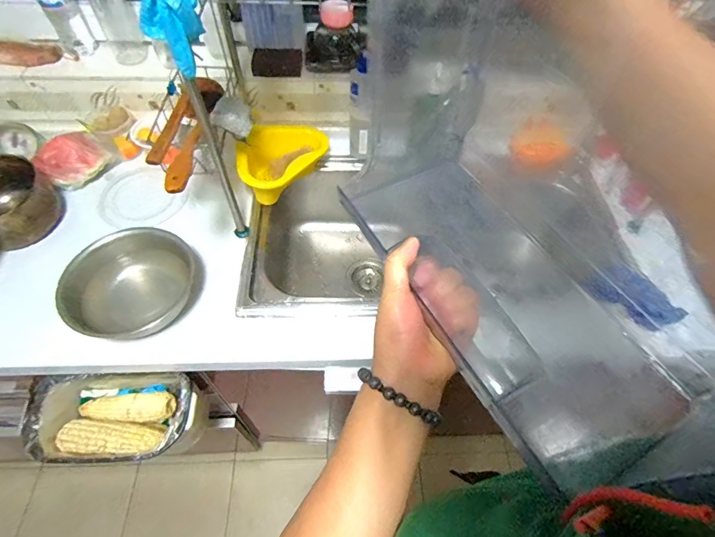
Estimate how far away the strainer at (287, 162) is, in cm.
86.6
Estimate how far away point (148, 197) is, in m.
0.849
